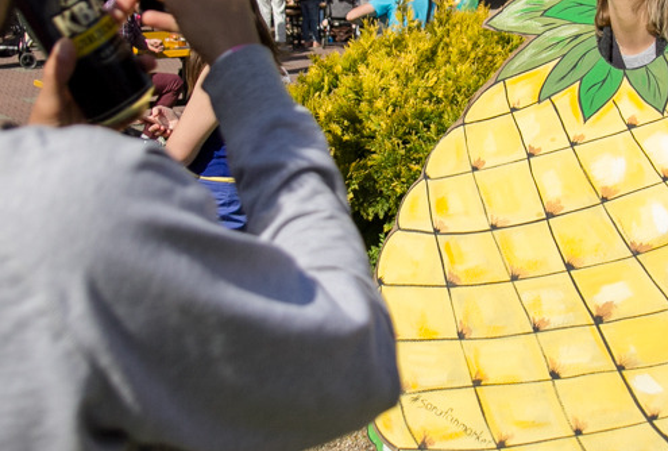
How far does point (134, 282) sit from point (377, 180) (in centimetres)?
344

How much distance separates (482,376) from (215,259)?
2.01 m

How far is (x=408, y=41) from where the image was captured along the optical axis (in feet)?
15.3

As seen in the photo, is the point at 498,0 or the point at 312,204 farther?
the point at 498,0

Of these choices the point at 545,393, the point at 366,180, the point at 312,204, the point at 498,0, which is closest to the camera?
the point at 312,204

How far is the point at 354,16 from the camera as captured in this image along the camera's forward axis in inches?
342

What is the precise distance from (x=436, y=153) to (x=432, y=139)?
42.2 inches

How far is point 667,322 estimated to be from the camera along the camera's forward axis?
2523 millimetres

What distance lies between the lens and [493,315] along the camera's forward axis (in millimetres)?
2766

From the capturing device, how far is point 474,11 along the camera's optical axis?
5.22 metres

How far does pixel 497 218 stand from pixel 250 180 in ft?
6.60

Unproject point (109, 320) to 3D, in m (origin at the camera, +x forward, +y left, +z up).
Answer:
(0.74, 0.16, -0.06)

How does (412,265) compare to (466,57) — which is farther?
(466,57)

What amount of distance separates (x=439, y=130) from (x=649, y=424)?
195 cm

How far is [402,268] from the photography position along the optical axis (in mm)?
2940

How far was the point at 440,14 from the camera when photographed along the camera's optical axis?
5.30 meters

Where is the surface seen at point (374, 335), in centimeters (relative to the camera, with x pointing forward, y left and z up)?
(90, -4, -9)

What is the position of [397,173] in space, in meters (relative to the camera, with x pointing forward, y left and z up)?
(4.10, -0.25, 0.21)

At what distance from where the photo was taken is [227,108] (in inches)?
38.4

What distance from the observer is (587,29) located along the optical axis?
2973 mm

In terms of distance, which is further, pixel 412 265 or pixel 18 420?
pixel 412 265

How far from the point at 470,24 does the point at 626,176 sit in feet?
7.43

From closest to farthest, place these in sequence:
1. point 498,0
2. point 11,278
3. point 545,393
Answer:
point 11,278
point 545,393
point 498,0
